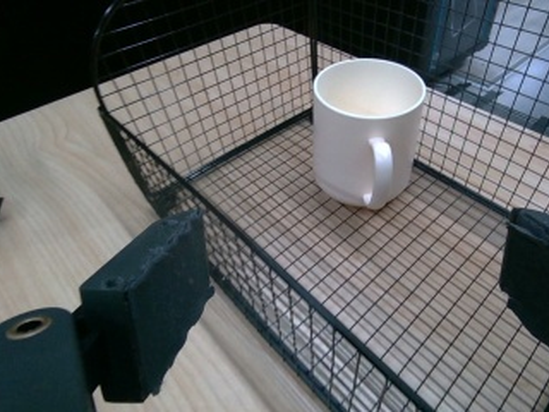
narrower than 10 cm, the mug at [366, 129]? yes
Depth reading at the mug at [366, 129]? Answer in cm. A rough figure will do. 25 cm
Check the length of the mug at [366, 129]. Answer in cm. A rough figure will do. 12 cm
